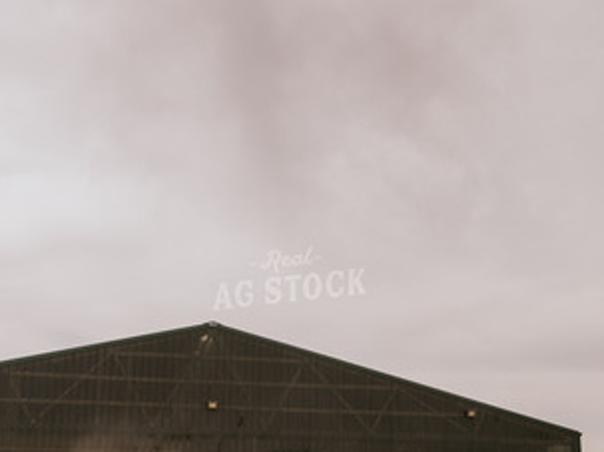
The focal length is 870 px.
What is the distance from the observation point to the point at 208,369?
29.4m

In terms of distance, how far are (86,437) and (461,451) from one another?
12.6m

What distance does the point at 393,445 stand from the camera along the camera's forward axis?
1162 inches

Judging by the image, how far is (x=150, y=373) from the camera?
1145 inches

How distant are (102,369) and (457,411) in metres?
12.2

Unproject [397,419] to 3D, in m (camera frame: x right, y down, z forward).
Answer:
(3.33, 6.78, 29.79)

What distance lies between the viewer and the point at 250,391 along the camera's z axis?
29.4 metres

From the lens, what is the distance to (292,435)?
2909 cm

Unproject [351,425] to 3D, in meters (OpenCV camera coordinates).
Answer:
(1.73, 6.90, 29.50)

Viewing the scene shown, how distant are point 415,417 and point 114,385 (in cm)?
1023

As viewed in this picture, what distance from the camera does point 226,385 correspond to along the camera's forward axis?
29.4 m

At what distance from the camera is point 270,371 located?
2974 cm

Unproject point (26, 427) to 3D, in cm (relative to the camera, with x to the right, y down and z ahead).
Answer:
(-865, 645, 2789)

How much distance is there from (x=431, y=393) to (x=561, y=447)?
518 cm

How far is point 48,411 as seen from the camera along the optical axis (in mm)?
28115

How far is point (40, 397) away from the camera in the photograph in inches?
1109
